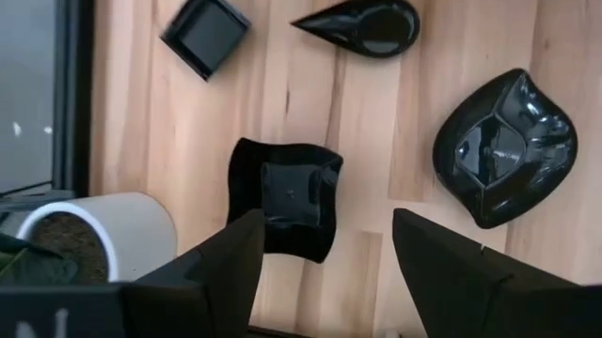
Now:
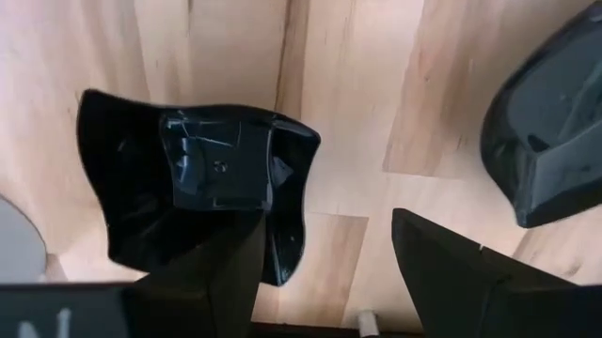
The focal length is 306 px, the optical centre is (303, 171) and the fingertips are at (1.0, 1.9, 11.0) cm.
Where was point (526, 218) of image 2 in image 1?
[482, 222]
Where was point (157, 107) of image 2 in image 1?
[268, 145]
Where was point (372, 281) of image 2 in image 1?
[391, 295]
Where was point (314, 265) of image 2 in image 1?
[346, 276]
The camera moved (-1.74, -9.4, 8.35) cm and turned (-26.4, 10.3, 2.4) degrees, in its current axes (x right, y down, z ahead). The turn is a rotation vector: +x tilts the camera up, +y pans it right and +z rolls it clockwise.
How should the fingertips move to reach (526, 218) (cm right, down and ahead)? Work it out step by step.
In image 1: (482, 222)
Lens distortion: small
Corrected for the turn = (482, 222) rotated by (26.4, -10.3, -2.4) degrees = (418, 73)
Shift in y = 73 - 218 = -145 px
Pixels from centre = 73 - 171 = -98 px
Depth = (focal length × move down - pixels from centre × move ahead) / shift = (306 × (-9.4) - (-98) × 8.35) / (-145) = (-2876.4 - (-818.3)) / (-145) = -2058.1 / (-145) = 14.2 cm
Right of the camera ≈ 10.5 cm
Down from the camera ≈ 2.2 cm
Offset = (right, down, depth) - fingertips = (10.5, 2.2, 14.2) - (1.0, 1.9, 11.0) = (9.5, 0.3, 3.2) cm
Between the fingers? no
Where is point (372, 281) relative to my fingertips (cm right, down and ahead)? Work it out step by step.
In image 1: (391, 295)
Lens distortion: small
Corrected for the turn = (391, 295) rotated by (26.4, -10.3, -2.4) degrees = (331, 144)
Shift in y = 144 - 281 = -137 px
Pixels from centre = 144 - 171 = -27 px
Depth = (focal length × move down - pixels from centre × move ahead) / shift = (306 × (-9.4) - (-27) × 8.35) / (-137) = (-2876.4 - (-225.45)) / (-137) = -2650.95 / (-137) = 19.3 cm
Right of the camera = (x - centre x) × depth / focal length = (372 - 303) × 19.3 / 306 = 4.4 cm
Down from the camera = (y - centre y) × depth / focal length = (281 - 171) × 19.3 / 306 = 6.9 cm
Offset = (right, down, depth) - fingertips = (4.4, 6.9, 19.3) - (1.0, 1.9, 11.0) = (3.4, 5.0, 8.3) cm
Between the fingers? no
